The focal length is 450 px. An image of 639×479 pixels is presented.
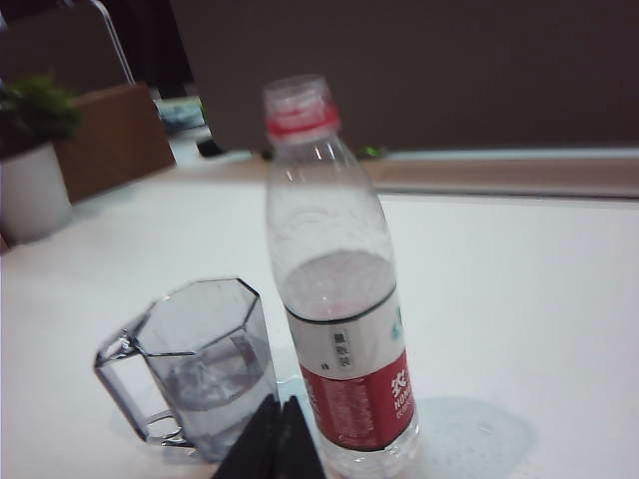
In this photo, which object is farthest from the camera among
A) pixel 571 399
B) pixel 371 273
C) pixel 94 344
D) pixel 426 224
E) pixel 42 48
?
pixel 42 48

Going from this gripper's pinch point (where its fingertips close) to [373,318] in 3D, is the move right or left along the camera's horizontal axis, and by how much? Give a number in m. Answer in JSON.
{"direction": "right", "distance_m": 0.032}

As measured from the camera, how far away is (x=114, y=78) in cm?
104.4

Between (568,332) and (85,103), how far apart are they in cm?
89.9

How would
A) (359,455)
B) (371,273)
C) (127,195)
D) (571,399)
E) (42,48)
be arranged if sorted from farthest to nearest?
(42,48), (127,195), (571,399), (359,455), (371,273)

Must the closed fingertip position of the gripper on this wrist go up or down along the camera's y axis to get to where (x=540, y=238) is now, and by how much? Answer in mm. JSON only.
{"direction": "up", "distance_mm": 37}

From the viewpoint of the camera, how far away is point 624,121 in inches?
22.90

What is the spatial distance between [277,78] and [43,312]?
20.27 inches

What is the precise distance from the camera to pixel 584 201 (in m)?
0.53

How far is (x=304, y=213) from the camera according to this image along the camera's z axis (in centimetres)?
20.6

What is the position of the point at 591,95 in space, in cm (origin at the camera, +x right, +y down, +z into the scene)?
(34.0, -18.2, 58.2)

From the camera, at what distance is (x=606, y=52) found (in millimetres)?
549

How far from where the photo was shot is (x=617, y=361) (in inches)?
12.56

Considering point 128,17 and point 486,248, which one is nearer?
point 486,248

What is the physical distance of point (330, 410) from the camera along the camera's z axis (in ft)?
0.82

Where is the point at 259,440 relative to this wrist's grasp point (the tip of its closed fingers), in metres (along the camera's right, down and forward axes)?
(-0.003, 0.000, -0.013)

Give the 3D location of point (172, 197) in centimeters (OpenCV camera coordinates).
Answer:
(-28.2, -7.6, 83.7)

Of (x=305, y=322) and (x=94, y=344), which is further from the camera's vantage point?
(x=94, y=344)

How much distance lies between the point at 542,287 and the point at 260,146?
635 millimetres

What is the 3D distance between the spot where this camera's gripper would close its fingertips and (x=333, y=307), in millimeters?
122

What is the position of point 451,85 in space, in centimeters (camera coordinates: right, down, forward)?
(18.3, -22.1, 65.9)

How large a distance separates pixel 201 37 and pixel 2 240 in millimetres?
492

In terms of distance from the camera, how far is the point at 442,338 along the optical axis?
1.224 ft

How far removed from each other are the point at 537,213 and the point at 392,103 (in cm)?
30.0

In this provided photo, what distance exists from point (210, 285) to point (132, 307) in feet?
0.81

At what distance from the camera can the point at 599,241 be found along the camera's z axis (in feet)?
1.48
